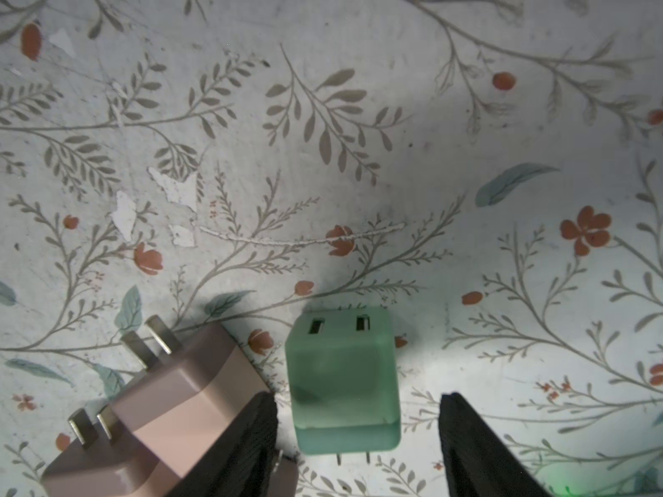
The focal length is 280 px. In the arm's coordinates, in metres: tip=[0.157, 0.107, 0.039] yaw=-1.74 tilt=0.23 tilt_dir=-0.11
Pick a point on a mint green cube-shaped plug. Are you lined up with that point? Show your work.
Mint green cube-shaped plug: at (343, 378)
Where the gripper would land: (365, 397)
Error right in the picture: about -0.008 m
Error up in the picture: about 0.006 m
Picture right, in the arm's axes = (cos(yaw), sin(yaw)) = (cos(-1.74), sin(-1.74)) = (-0.168, -0.986)
Picture up, in the arm's axes = (-sin(yaw), cos(yaw)) = (0.986, -0.168)
Move = error right * picture right + error up * picture up = -0.008 * (-0.168, -0.986) + 0.006 * (0.986, -0.168) = (0.007, 0.007) m
New position = tip + move = (0.157, 0.107) + (0.007, 0.007) = (0.164, 0.114) m
Length of the move = sqrt(0.007^2 + 0.007^2) = 0.010 m
Lined up (within 0.02 m)? 0.010 < 0.02, so yes
